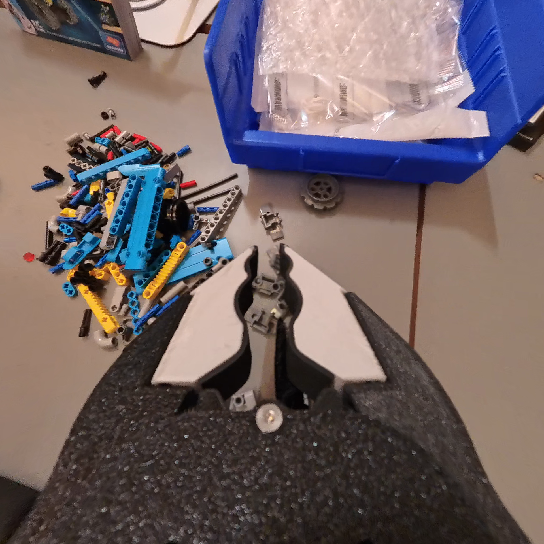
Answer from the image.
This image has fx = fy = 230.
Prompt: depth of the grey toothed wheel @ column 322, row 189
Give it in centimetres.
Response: 22.0 cm from the camera.

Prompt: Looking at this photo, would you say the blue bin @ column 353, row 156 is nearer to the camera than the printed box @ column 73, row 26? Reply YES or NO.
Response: YES

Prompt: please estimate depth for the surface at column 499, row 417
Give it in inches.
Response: The surface at column 499, row 417 sits about 6.7 in away.

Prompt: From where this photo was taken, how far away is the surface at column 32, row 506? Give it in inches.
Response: 6.0 in or so.

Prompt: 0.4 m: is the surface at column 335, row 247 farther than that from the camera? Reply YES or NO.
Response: NO

